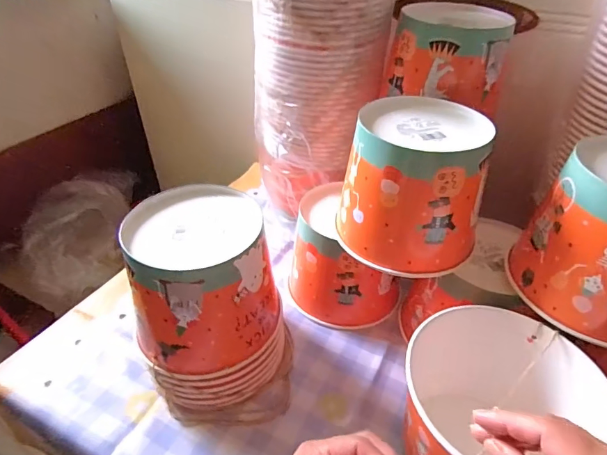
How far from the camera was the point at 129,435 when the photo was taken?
42.8 cm

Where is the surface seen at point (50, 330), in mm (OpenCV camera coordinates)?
(-321, 131, 528)

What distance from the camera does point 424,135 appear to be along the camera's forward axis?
405mm

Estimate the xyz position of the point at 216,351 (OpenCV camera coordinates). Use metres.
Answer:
(-0.085, 0.121, 0.401)

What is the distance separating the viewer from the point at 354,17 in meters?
0.467

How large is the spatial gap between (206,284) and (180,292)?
0.023 meters

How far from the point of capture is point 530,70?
0.779 meters

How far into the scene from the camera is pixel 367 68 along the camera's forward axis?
0.523 meters

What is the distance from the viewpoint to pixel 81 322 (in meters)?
0.544

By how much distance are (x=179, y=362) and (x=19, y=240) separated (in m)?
0.632

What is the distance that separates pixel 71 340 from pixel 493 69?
0.606 m

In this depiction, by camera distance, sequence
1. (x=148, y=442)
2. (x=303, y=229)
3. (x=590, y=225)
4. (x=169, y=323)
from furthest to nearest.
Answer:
(x=303, y=229), (x=148, y=442), (x=169, y=323), (x=590, y=225)

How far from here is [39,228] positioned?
32.86 inches

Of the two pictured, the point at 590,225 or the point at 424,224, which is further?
the point at 424,224

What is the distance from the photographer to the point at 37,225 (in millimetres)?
834

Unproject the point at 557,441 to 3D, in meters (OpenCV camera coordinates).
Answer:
(0.140, 0.118, 0.223)

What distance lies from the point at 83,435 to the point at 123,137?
0.785 meters

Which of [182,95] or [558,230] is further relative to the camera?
[182,95]

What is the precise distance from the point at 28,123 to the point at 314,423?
1025 millimetres

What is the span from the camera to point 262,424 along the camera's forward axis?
0.434m

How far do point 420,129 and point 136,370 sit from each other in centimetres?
42.8

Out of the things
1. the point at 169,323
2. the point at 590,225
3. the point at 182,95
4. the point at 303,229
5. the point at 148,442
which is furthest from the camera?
the point at 182,95
